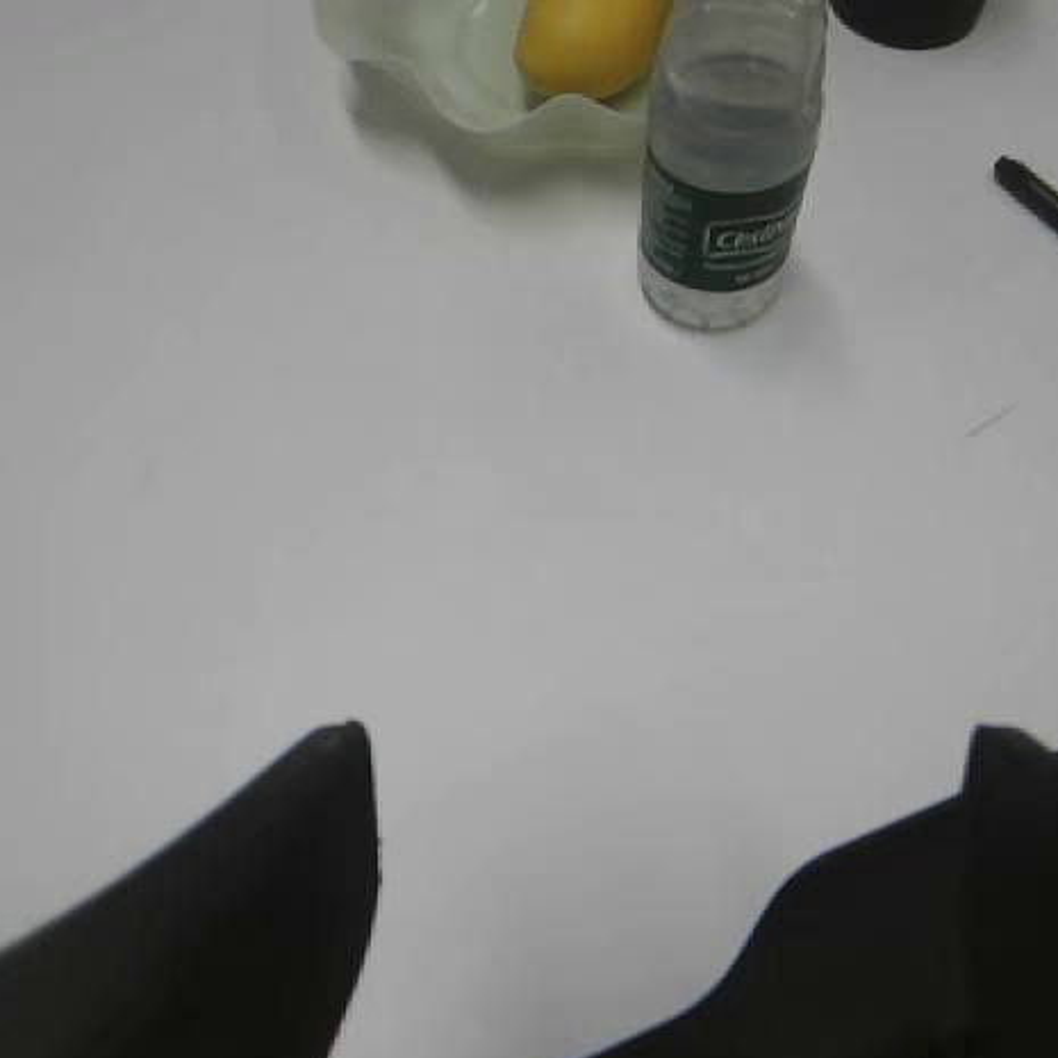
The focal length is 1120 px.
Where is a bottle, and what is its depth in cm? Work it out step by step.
Location: (736, 112)
Opposite edges: (646, 156), (809, 168)
Apparent size = √((809 − 646)² + (168 − 156)²) = 163 px
Actual size ≈ 5.7 cm
Depth = focal length × actual size / apparent size = 1120 × 5.7 / 163 = 39.2 cm
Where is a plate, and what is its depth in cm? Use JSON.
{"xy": [447, 46], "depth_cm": 52.0}
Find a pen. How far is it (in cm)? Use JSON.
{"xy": [1018, 180], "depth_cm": 49.2}
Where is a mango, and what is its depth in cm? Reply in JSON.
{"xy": [583, 46], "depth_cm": 46.9}
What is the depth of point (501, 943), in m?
0.330
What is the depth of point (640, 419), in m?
0.426
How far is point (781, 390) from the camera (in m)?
0.437
